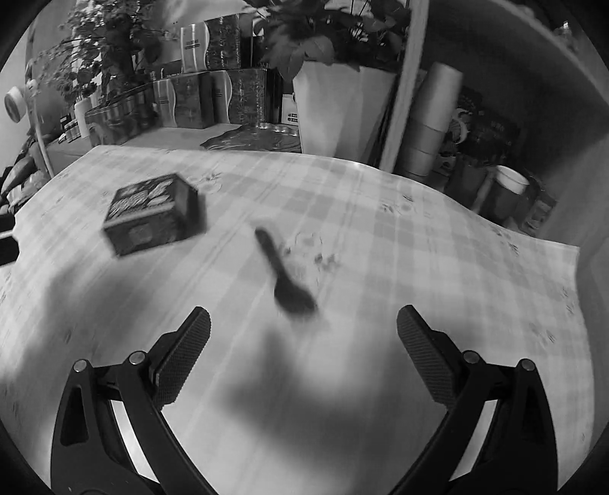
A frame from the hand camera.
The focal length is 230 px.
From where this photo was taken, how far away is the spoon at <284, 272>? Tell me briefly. It's 20.1 cm away.
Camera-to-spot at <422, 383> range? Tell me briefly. It's roughly 13.6 cm from the lens.
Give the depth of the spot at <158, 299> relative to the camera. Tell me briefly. Somewhere near 16.6 cm.
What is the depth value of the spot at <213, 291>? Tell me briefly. Looks like 18.0 cm.
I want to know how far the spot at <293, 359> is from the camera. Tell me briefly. Approximately 14.8 cm.
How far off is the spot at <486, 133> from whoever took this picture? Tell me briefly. 40.3 cm or so.
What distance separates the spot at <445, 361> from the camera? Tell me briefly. 6.2 cm.
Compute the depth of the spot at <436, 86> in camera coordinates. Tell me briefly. About 23.9 cm from the camera.
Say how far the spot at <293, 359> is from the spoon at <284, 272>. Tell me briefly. Around 7.7 cm, point to point.
